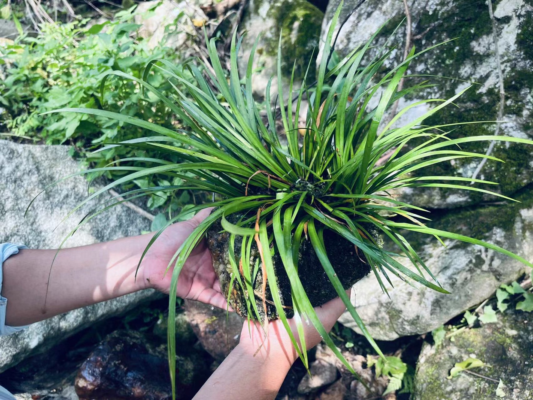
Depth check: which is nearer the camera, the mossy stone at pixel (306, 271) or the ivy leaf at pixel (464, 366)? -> The mossy stone.
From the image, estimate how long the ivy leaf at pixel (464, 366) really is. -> 5.7 centimeters.
